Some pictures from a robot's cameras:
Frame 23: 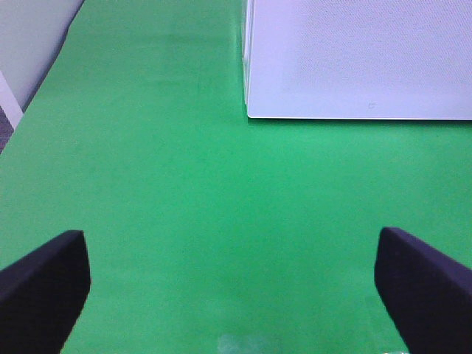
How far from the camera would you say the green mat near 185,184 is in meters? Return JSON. {"result_m": 0.449}
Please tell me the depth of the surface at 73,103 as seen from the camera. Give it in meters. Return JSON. {"result_m": 0.554}
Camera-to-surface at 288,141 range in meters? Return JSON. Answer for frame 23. {"result_m": 0.494}
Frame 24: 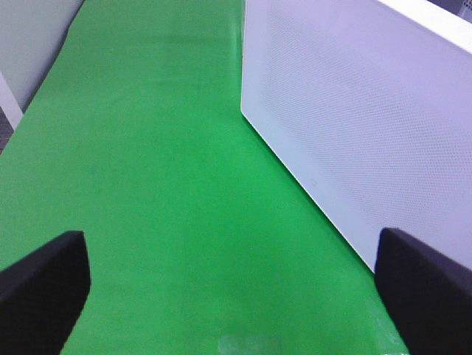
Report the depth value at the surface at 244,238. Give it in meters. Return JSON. {"result_m": 0.399}
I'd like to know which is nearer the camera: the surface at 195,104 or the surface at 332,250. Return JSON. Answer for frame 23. {"result": "surface at 332,250"}
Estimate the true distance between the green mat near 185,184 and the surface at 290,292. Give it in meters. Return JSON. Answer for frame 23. {"result_m": 0.178}
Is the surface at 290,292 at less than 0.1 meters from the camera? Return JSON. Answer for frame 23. {"result": false}
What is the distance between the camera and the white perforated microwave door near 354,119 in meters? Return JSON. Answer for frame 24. {"result_m": 0.310}
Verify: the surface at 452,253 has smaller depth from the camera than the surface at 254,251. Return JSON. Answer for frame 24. {"result": true}
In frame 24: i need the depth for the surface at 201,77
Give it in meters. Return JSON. {"result_m": 0.595}
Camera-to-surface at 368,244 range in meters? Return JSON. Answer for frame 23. {"result_m": 0.390}
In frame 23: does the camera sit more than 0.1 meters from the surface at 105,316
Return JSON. {"result": true}
